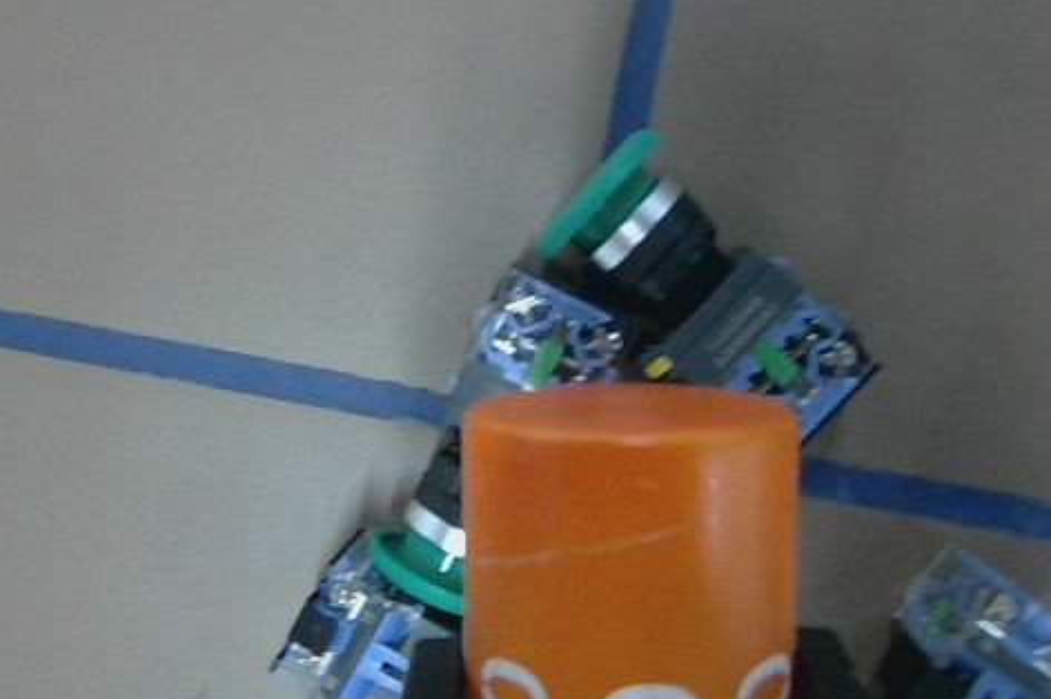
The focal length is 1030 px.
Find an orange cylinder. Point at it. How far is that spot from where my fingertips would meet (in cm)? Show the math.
Where the fingertips would meet: pixel (620, 692), depth ≈ 16.0 cm
Orange cylinder: pixel (631, 508), depth ≈ 12.6 cm
Ahead = object depth - fingertip depth = 12.6 - 16.0 = -3.4 cm
Right of the fingertips ≈ -0.1 cm
Down from the fingertips ≈ -3.5 cm
Straight-line distance = sqrt(ahead^2 + right^2 + down^2) = sqrt((-3.4)^2 + (-0.1)^2 + (-3.5)^2) = 4.9 cm
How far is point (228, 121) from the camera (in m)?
0.264
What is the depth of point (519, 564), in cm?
13.2
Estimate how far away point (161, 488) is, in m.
0.271
